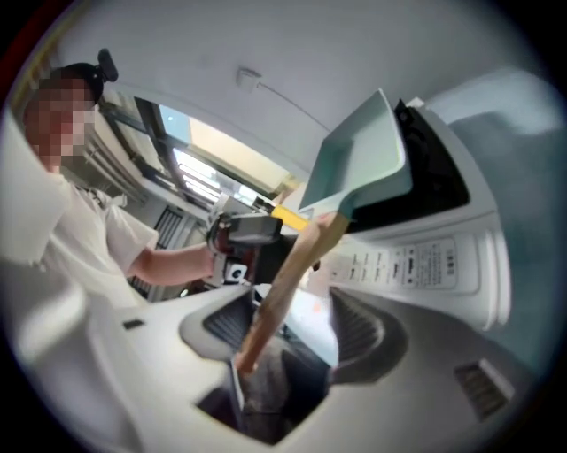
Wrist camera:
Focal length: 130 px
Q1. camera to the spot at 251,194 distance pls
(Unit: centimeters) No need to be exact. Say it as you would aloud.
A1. One hundred ninety-five centimetres.

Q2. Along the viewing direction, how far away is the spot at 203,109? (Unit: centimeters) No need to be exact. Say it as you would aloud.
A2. Fifty-seven centimetres.

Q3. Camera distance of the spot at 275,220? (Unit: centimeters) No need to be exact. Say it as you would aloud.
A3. Thirteen centimetres.

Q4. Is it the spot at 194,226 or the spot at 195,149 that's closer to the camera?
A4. The spot at 195,149.

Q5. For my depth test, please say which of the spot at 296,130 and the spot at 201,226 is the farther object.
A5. The spot at 201,226.

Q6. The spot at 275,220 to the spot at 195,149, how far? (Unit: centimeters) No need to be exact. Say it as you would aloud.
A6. One hundred ninety-one centimetres.

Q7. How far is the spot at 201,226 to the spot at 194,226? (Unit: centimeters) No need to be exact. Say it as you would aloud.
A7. Forty-four centimetres.

